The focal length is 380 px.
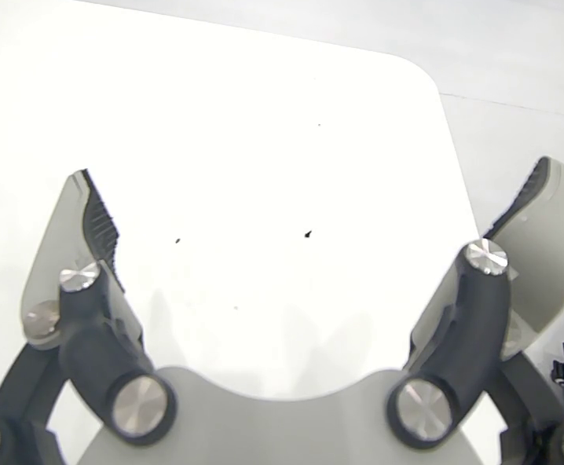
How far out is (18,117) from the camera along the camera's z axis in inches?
11.62

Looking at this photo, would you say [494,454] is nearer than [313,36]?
Yes

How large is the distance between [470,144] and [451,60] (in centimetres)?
44.1

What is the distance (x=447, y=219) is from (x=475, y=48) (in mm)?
1548

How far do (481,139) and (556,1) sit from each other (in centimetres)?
138.3

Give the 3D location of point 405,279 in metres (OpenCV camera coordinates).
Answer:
(0.086, 0.035, 0.279)

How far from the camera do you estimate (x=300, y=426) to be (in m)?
0.062

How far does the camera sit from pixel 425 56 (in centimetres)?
138.9

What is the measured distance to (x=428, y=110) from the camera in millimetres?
367

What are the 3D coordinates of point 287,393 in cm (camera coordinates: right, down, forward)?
(0.2, 9.2, 23.7)

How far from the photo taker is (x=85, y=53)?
336 mm

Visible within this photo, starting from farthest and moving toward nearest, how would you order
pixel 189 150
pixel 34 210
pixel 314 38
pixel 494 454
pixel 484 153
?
1. pixel 314 38
2. pixel 484 153
3. pixel 189 150
4. pixel 34 210
5. pixel 494 454

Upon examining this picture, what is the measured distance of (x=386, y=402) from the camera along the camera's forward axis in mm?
66

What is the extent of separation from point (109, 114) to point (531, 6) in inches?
89.39

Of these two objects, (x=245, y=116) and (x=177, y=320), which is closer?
(x=177, y=320)

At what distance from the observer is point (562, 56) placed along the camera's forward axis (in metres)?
1.529

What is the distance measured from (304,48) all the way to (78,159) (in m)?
0.248

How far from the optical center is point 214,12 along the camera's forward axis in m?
1.345

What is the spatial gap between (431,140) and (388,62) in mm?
114

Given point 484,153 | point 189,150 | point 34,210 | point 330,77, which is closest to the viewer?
point 34,210

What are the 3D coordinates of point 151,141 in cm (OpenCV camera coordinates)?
(-10.9, -7.2, 30.3)

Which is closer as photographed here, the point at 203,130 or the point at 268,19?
the point at 203,130

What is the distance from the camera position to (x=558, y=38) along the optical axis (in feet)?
5.237
